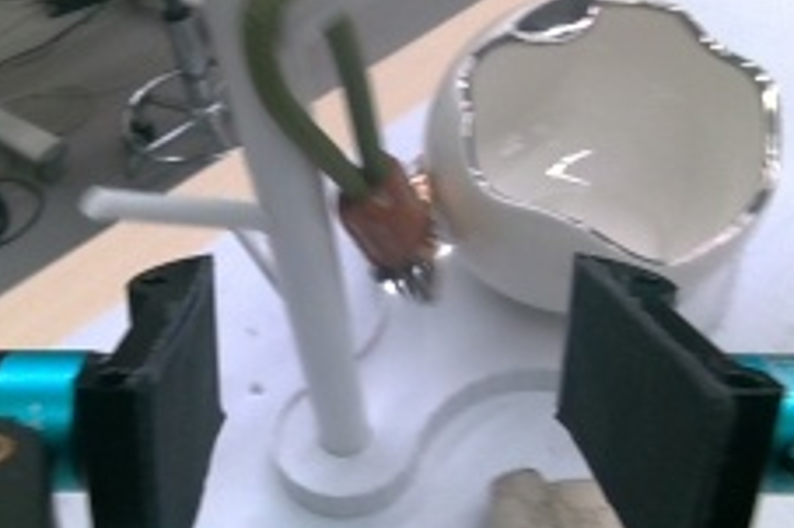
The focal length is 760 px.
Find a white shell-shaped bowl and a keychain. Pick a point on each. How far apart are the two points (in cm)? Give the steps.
White shell-shaped bowl: pixel (599, 148), depth ≈ 34.7 cm
Keychain: pixel (383, 211), depth ≈ 20.0 cm
Difference in the image plane ≈ 12.0 cm
Depth difference = 34.7 − 20.0 = 14.7 cm
Distance = √(difference in the image plane² + depth difference²) = √(12.0² + 14.7²) = 19.0 cm
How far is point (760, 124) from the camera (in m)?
0.29
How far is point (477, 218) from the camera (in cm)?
27.8
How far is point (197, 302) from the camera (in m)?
0.10
